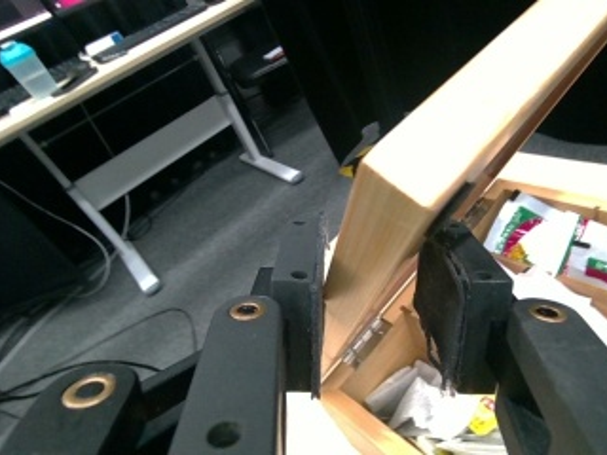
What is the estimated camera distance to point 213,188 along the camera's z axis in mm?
2052

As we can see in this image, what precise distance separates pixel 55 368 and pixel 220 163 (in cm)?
118.5

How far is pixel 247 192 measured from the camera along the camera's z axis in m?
1.899

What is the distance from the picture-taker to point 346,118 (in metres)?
1.551

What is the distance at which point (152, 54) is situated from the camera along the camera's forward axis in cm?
130.0

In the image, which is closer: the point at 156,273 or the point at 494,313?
the point at 494,313

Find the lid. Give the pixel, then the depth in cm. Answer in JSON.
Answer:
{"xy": [448, 143], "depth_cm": 6.5}

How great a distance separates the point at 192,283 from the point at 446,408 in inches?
55.30

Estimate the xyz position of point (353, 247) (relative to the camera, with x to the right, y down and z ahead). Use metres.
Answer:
(0.010, 0.004, 0.082)

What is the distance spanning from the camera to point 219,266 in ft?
5.150

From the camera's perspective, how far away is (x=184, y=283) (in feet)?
5.147

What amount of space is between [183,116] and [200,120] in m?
0.078

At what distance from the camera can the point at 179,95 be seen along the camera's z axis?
5.895 feet

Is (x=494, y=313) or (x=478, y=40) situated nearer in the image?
(x=494, y=313)

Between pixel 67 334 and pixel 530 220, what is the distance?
1.716 m

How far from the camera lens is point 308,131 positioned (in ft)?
7.005

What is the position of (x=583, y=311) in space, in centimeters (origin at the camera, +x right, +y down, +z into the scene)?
(16.9, 5.1, 23.4)
